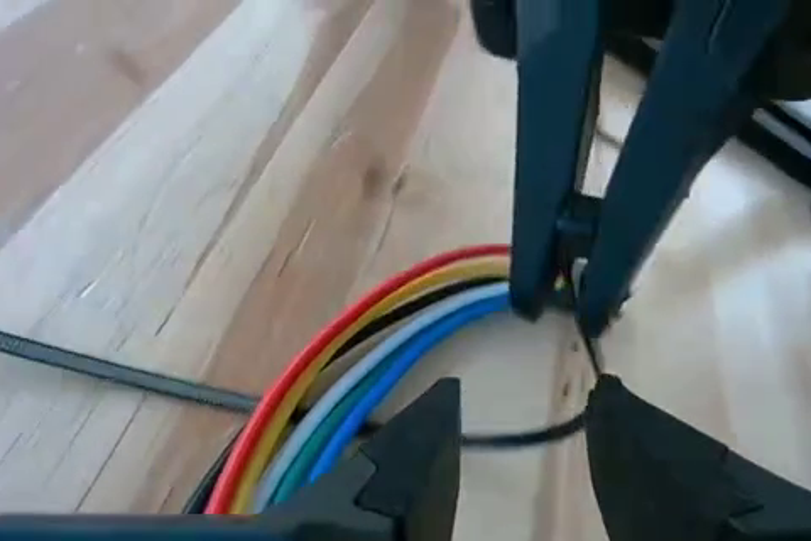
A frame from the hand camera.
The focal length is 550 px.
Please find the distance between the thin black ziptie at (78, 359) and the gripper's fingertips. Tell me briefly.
roughly 11.1 cm

